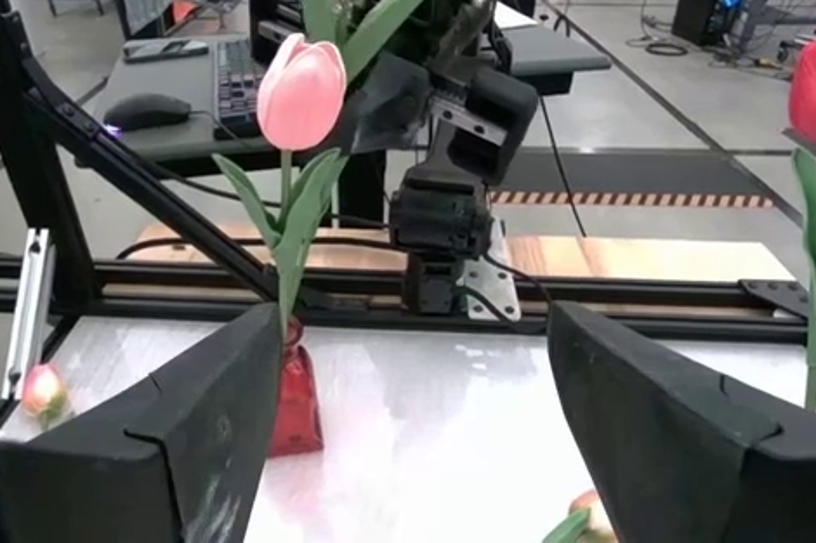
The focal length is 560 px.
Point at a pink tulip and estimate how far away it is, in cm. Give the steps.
Location: (301, 92)
Endpoints: (285, 150), (316, 44)
Size in the image = √((316 − 285)² + (150 − 44)²) = 110 px
Physical size ≈ 4.3 cm
Distance = focal length × physical size ÷ size in the image = 560 × 4.3 ÷ 110 = 21.9 cm
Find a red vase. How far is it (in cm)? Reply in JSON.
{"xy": [297, 432], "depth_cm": 42.9}
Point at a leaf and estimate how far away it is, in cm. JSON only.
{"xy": [389, 13], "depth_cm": 26.0}
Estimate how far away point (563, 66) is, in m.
0.826
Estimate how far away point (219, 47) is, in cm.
106.7
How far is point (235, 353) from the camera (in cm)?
8.0
